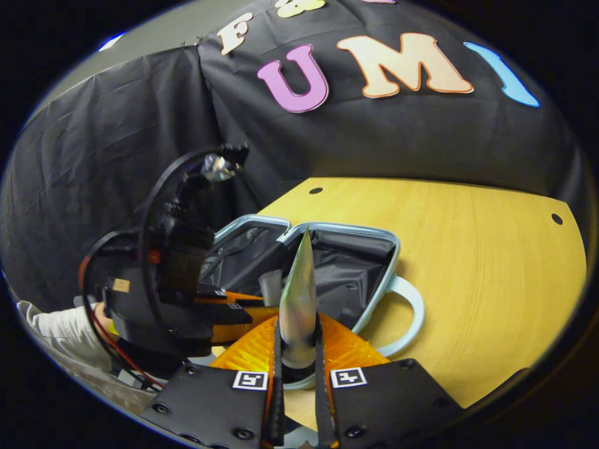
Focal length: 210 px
- What's the camera's distance to the surface at (297, 298) (cm)? No need to be exact. Leave out the unit.
= 10
- I'd like the distance from the camera to the surface at (355, 232). I need it in cm. No need to be exact. Leave out the unit.
= 37
- distance camera the surface at (238, 231)
I need it in cm. No need to be exact. Leave out the unit.
= 56
- Between the surface at (269, 181) and the surface at (355, 232), what's the distance (cm)? No need to be exact. Leave out the unit.
= 59
